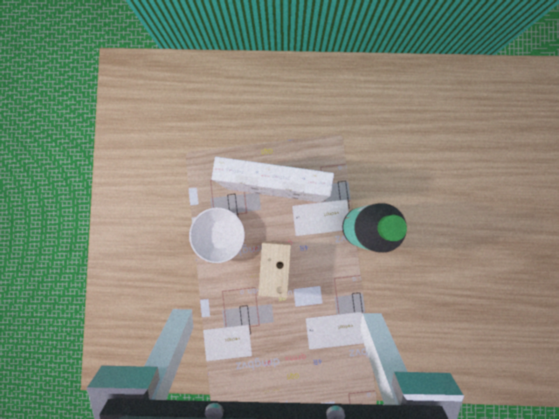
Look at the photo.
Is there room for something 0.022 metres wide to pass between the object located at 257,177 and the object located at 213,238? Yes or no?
Yes.
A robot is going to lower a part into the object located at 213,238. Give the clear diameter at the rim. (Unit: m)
0.081
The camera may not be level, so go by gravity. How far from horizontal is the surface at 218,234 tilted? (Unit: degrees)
0
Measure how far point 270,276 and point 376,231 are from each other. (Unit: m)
0.164
